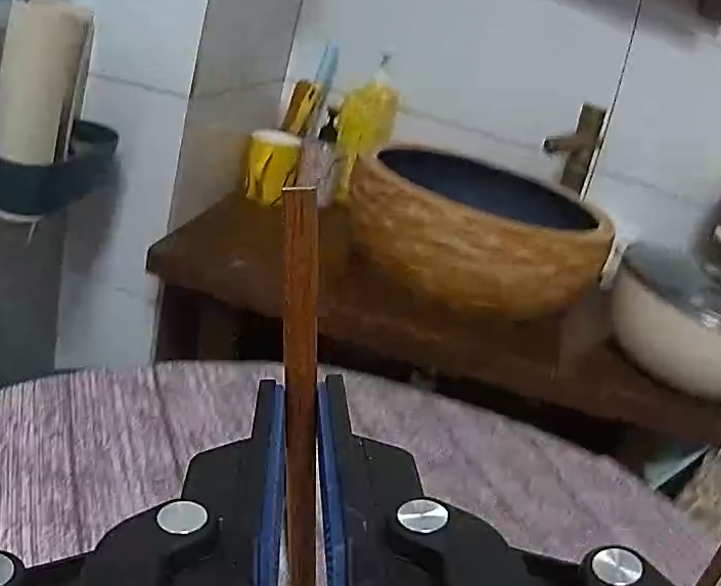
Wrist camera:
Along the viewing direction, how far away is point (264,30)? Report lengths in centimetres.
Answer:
91.4 cm
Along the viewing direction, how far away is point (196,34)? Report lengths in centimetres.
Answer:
70.8 cm
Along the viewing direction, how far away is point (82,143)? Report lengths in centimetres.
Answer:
67.7 cm
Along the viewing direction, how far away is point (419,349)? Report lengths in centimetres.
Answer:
73.4 cm
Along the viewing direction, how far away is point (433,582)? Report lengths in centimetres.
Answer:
7.2 cm
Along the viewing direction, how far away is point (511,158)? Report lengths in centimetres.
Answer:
108.9 cm
